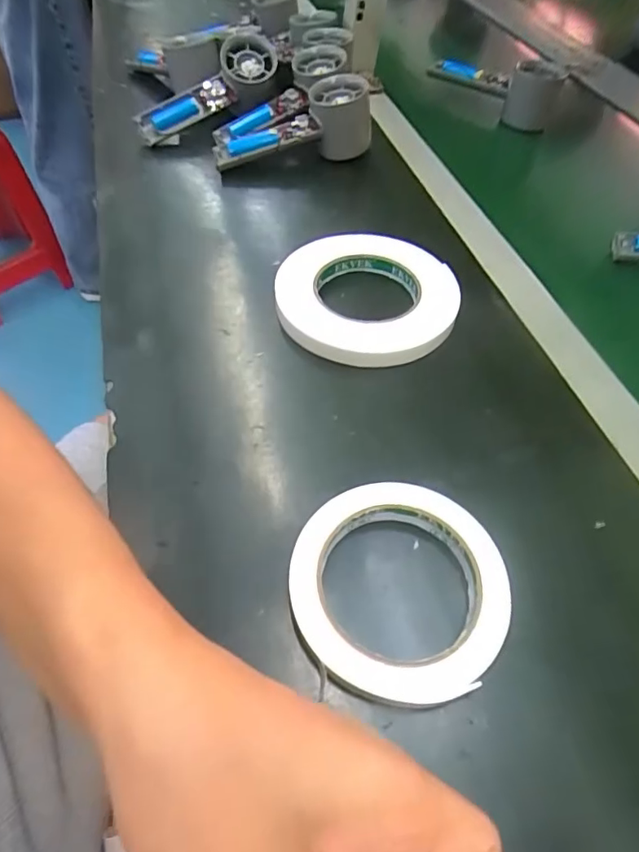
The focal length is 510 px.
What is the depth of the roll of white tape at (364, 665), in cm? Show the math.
Opposite edges: (402, 482), (402, 707)
Physical span ≈ 11.4 cm
Span in pixels = 707 − 482 = 225 px
Depth = focal length × physical span / span in pixels = 510 × 11.4 / 225 = 25.8 cm
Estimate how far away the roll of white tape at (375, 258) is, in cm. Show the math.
Opposite edges: (274, 299), (461, 299)
Physical span ≈ 13.9 cm
Span in pixels = 461 − 274 = 187 px
Depth = focal length × physical span / span in pixels = 510 × 13.9 / 187 = 37.9 cm
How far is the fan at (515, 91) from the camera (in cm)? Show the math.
Opposite edges: (427, 70), (550, 119)
Physical span ≈ 15.5 cm
Span in pixels = √((550 − 427)² + (119 − 70)²) = 132 px
Depth = focal length × physical span / span in pixels = 510 × 15.5 / 132 = 59.9 cm
